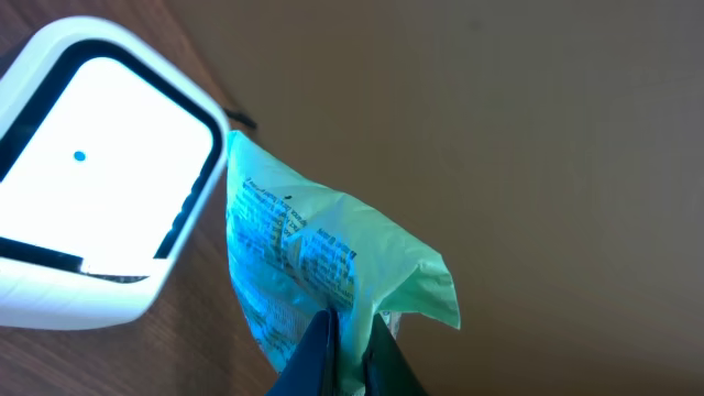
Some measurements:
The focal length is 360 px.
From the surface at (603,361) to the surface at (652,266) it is 7.5 inches.
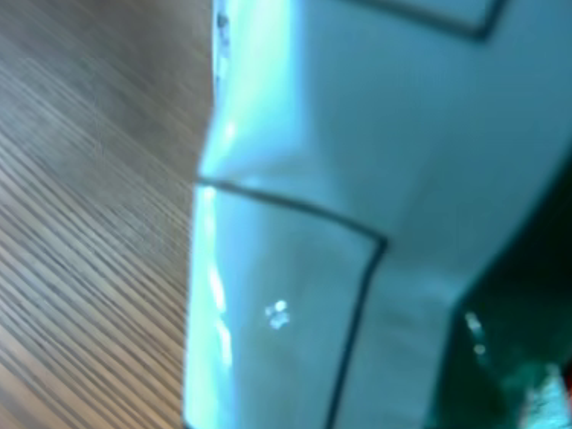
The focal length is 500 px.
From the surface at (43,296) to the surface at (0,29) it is 5.2 inches.
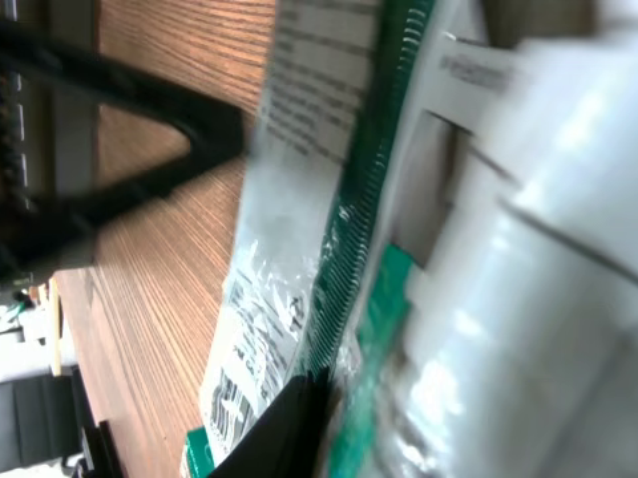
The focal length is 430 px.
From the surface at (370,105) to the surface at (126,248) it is 10.0 inches.
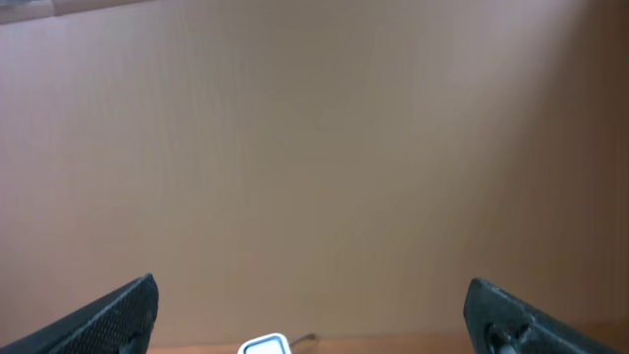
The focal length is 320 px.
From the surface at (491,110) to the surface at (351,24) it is 12.0 inches.
